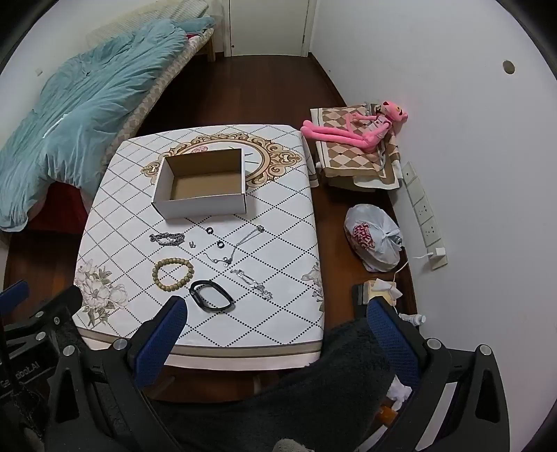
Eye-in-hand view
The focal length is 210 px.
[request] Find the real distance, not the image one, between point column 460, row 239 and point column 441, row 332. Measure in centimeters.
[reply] about 34.8 cm
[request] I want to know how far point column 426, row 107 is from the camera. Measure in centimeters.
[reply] about 55.0 cm
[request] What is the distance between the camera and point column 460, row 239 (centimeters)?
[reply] about 50.7 cm
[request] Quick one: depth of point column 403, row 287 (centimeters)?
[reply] about 79.6 cm
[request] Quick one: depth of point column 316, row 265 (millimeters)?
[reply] about 402 mm
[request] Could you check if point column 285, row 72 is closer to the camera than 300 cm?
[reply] yes
